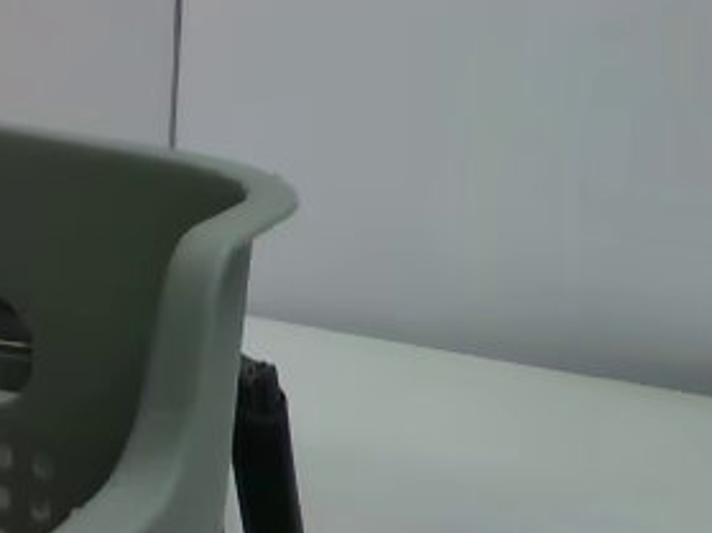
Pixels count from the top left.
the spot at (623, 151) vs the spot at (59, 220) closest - The spot at (59, 220)
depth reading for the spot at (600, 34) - 0.826 metres
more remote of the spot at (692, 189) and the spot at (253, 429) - The spot at (692, 189)
